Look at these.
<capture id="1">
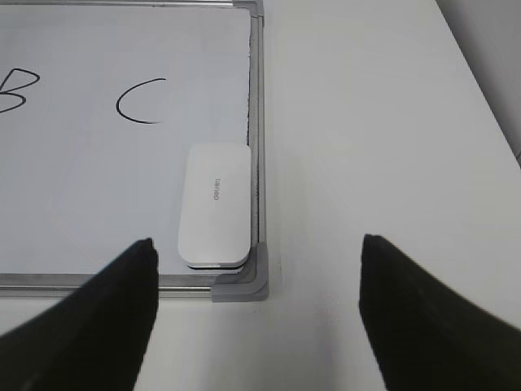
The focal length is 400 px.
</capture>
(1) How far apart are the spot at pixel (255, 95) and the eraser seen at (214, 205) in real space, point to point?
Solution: About 17.6 cm
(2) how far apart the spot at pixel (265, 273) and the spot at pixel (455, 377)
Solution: About 27.0 cm
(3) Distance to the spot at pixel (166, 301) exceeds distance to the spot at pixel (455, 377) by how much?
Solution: About 26.3 cm
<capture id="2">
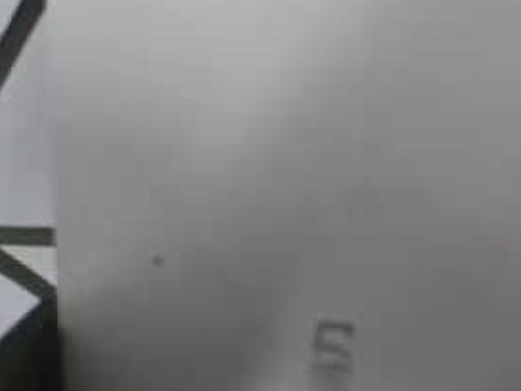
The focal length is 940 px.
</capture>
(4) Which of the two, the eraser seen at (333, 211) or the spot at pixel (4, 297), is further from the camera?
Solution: The spot at pixel (4, 297)
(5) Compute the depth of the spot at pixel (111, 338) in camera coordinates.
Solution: About 10.4 cm
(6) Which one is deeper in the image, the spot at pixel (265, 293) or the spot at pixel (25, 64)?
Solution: The spot at pixel (25, 64)
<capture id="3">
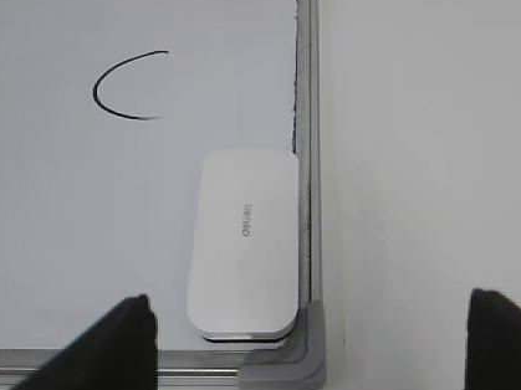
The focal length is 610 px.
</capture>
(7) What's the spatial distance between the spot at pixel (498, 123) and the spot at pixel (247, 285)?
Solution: About 23.7 cm
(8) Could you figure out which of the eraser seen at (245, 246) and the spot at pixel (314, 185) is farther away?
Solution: The spot at pixel (314, 185)
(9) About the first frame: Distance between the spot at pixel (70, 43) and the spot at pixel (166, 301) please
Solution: About 38.7 cm
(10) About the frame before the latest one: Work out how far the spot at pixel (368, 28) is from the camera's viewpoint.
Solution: About 9.3 cm
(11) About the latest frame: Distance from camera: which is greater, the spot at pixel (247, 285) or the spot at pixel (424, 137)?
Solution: The spot at pixel (424, 137)
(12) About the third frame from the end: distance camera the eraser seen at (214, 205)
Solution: About 35.7 cm
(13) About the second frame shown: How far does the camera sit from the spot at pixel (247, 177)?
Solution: About 9.8 cm
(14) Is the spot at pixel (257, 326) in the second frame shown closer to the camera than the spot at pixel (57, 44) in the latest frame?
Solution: Yes
